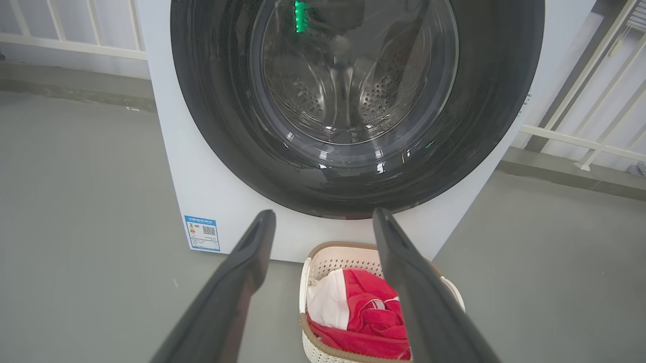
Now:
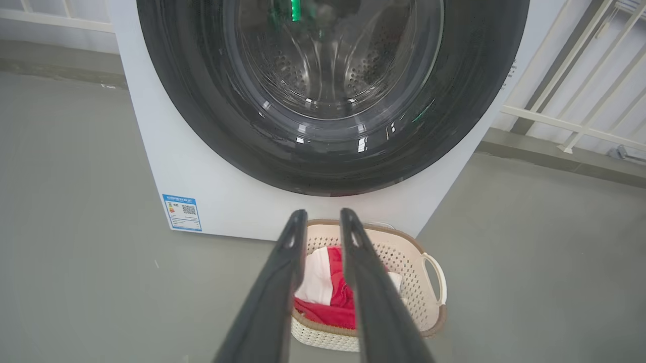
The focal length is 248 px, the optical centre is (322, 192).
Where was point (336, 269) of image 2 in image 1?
[352, 292]
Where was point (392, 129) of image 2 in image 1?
[408, 154]
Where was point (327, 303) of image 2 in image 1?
[344, 328]
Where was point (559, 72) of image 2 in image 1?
[572, 90]
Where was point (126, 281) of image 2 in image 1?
[146, 300]
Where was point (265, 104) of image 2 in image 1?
[283, 128]
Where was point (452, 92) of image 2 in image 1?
[468, 119]
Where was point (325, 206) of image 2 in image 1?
[341, 229]
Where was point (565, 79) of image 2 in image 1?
[579, 97]
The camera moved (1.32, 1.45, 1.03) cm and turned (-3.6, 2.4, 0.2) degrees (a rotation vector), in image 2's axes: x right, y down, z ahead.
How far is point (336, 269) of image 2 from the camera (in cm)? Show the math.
Match in image 1: (352, 292)
Lens distortion: small
Without the rotation = (352, 292) rotated by (3.6, -2.4, -0.2) degrees = (341, 274)
Disparity in x = 341 - 336 = 5 px, too small to triangulate
Estimated depth ≈ 55.1 cm
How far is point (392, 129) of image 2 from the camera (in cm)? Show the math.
Match in image 1: (408, 154)
Lens distortion: small
Without the rotation = (408, 154) rotated by (3.6, -2.4, -0.2) degrees = (397, 138)
Disparity in y = 138 - 129 = 9 px, too small to triangulate
Estimated depth ≈ 44.9 cm
